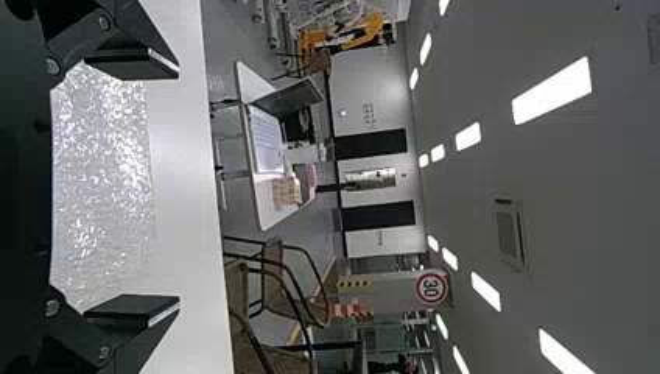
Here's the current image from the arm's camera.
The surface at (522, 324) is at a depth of 13.2 feet.
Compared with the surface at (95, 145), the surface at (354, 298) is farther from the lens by 24.5 feet.
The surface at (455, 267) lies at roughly 22.6 feet from the camera.
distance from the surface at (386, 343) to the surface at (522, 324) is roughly 22.1 feet
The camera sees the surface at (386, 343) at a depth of 32.8 feet.
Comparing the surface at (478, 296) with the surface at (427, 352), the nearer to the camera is the surface at (478, 296).
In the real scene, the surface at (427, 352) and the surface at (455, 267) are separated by 14.5 feet, point to point.
